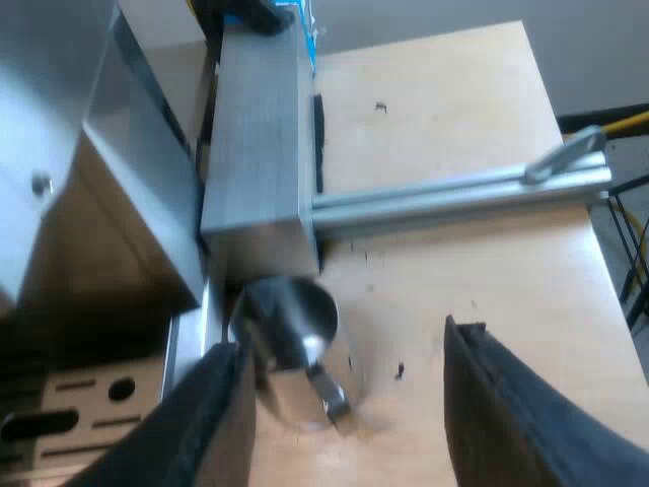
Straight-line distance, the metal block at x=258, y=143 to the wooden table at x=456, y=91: 22.6 cm.
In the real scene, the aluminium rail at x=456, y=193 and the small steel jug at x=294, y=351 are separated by 18.8 cm, point to point.
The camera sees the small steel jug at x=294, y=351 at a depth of 42.4 cm.
